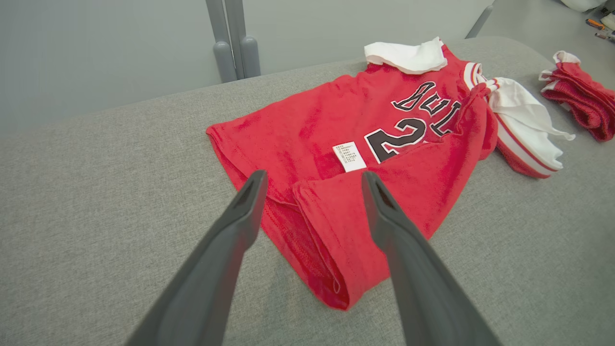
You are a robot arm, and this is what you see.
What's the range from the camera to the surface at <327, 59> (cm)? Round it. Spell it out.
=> Seventy-three centimetres
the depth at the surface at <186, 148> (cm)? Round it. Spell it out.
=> Twenty-five centimetres
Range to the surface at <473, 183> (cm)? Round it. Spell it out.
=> Twenty-six centimetres
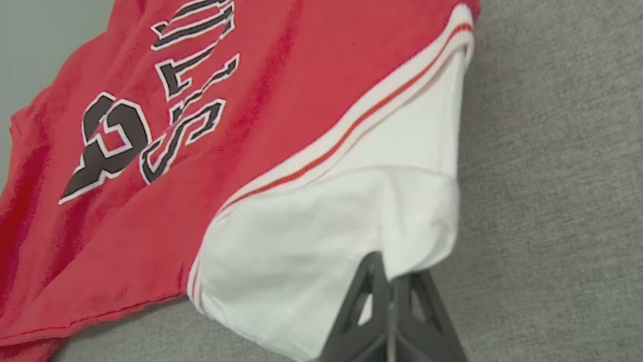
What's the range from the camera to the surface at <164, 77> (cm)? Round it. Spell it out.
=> Thirty-one centimetres
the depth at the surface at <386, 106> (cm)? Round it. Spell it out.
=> Fifteen centimetres
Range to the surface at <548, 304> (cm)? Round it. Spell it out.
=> Thirteen centimetres
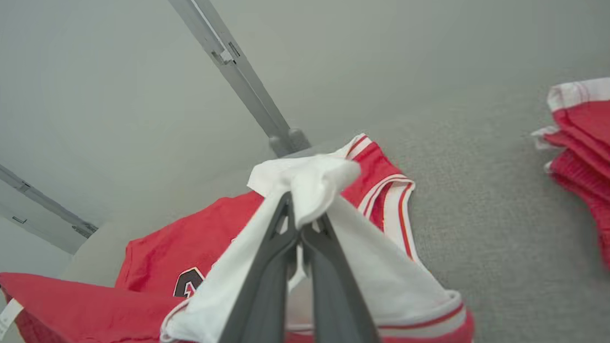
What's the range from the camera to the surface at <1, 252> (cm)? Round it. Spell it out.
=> Seventy-three centimetres
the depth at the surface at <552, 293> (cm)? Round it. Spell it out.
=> Seventeen centimetres
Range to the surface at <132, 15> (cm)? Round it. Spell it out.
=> Fifty-eight centimetres
